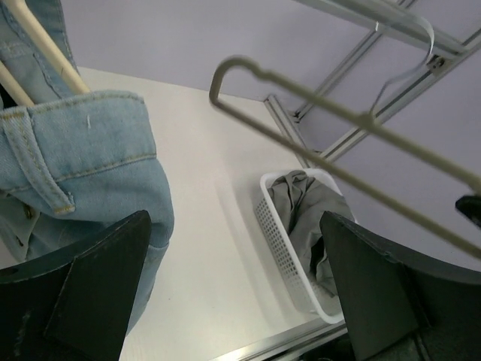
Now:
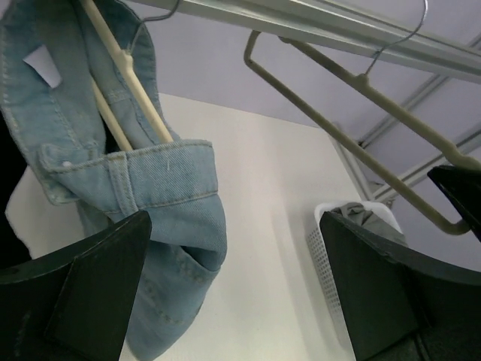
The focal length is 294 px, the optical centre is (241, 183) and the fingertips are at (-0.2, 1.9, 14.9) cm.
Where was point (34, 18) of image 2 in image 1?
out of view
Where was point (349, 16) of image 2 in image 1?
out of view
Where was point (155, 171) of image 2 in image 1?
[72, 131]
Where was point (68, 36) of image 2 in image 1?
out of view
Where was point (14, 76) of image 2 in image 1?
out of view
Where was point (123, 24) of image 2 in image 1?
out of view
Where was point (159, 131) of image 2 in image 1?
[71, 82]
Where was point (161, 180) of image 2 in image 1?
[81, 141]
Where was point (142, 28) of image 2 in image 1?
out of view
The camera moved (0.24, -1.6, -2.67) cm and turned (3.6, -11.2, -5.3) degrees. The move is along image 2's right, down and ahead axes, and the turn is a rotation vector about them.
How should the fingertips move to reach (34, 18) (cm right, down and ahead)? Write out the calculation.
Match in image 1: out of view, so can't triangulate
Depth by eye ≈ 23.0 cm
Right of the camera ≈ -16.4 cm
Down from the camera ≈ -13.1 cm
Offset = (right, down, depth) - fingertips = (-16.4, -13.1, 23.0) - (-0.2, 1.9, 14.9) = (-16.2, -15.0, 8.1) cm
Between the fingers? no
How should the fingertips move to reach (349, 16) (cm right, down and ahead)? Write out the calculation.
Match in image 1: out of view, so can't triangulate
Depth by eye ≈ 25.2 cm
Right of the camera ≈ 9.3 cm
Down from the camera ≈ -14.5 cm
Offset = (right, down, depth) - fingertips = (9.3, -14.5, 25.2) - (-0.2, 1.9, 14.9) = (9.5, -16.4, 10.3) cm
Between the fingers? no
